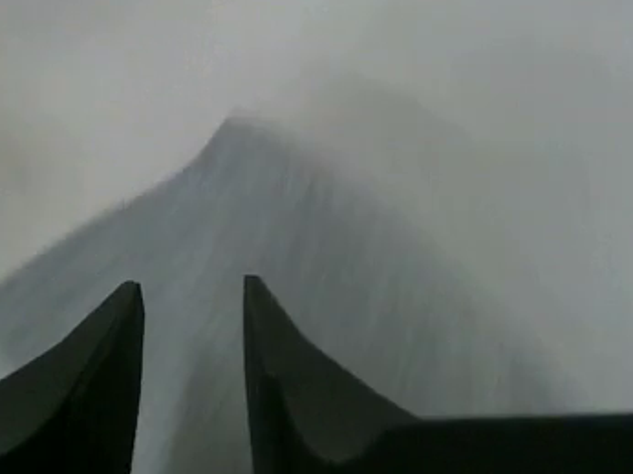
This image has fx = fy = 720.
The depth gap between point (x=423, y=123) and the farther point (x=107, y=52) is 8 cm.
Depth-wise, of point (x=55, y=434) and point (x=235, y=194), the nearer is point (x=55, y=434).
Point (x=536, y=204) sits 27 cm from the camera.
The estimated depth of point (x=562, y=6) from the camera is 28 cm.
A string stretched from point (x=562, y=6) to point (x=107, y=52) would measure 23 cm.
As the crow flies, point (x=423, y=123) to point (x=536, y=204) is 5 cm.
